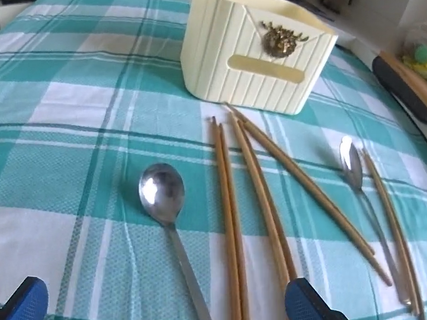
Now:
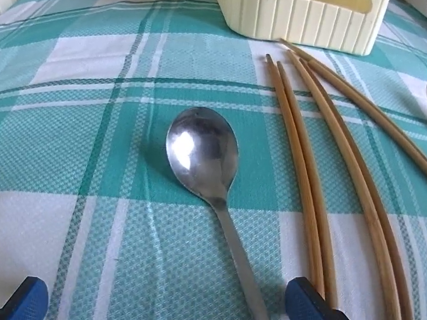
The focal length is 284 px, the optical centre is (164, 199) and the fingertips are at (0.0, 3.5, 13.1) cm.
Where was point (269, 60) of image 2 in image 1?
[213, 121]
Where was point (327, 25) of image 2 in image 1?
[265, 91]
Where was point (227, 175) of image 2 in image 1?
[177, 208]
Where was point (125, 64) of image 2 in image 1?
[105, 116]
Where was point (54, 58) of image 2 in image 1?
[48, 101]
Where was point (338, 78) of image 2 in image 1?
[265, 137]
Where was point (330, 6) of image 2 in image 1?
[269, 78]
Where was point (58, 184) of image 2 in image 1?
[62, 206]
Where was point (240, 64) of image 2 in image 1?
[192, 124]
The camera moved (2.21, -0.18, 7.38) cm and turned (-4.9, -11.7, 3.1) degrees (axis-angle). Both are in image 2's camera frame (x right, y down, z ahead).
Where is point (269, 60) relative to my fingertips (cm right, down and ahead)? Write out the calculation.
Same point in image 1: (213, 121)
Lens distortion: too large to triangulate
Depth by eye ≈ 19.3 cm
Right of the camera ≈ 8.2 cm
Down from the camera ≈ -10.9 cm
Offset = (right, down, depth) - fingertips = (8.2, -10.9, 19.3) - (0.0, 3.5, 13.1) = (8.2, -14.4, 6.2) cm
Would the fingertips close on that exact spot? no
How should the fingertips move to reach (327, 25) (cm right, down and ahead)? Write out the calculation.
Same point in image 1: (265, 91)
Lens distortion: too large to triangulate
Depth by eye ≈ 18.9 cm
Right of the camera ≈ 14.7 cm
Down from the camera ≈ -15.7 cm
Offset = (right, down, depth) - fingertips = (14.7, -15.7, 18.9) - (0.0, 3.5, 13.1) = (14.7, -19.2, 5.8) cm
Would the fingertips close on that exact spot? no
